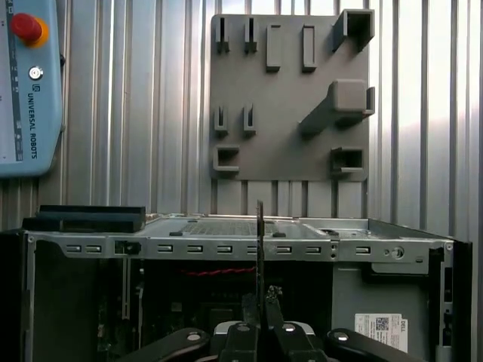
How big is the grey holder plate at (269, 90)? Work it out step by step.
Real size: about 21.5 cm
Edges: (291, 16), (291, 179)
Size in the image = 179 - 16 = 163 px
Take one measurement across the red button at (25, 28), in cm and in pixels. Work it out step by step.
Real size: about 2.8 cm
Edges: (21, 37), (31, 16)
Size in the image = sqrt((31 - 21)^2 + (37 - 16)^2) = 23 px
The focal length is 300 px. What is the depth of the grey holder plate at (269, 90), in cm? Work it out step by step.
Depth = focal length * real size / size in the image = 300 * 21.5 / 163 = 39.6 cm
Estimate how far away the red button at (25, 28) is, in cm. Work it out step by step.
Depth = focal length * real size / size in the image = 300 * 2.8 / 23 = 36.5 cm
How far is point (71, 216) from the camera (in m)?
0.249
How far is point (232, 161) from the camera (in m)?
0.382
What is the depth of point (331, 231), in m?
0.362
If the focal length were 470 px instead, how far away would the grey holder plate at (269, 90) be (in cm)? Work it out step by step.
Depth = focal length * real size / size in the image = 470 * 21.5 / 163 = 62.0 cm
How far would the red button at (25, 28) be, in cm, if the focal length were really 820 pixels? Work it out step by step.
Depth = focal length * real size / size in the image = 820 * 2.8 / 23 = 99.8 cm
